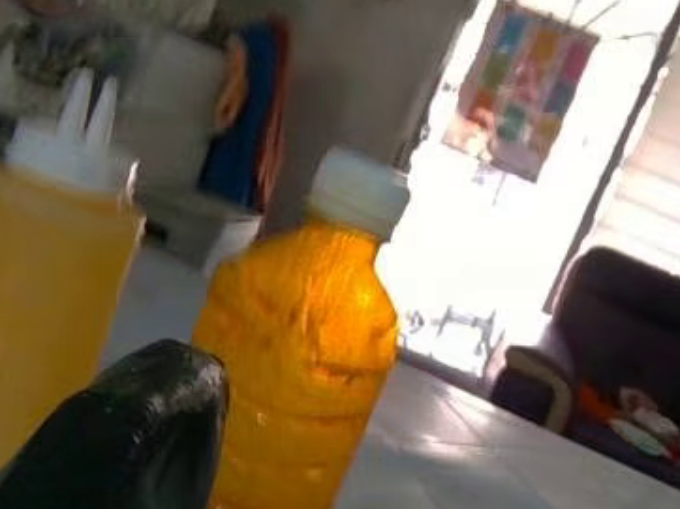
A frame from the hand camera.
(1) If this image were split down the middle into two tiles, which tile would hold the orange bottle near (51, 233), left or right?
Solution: left
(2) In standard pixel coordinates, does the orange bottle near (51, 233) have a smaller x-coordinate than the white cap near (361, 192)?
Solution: yes
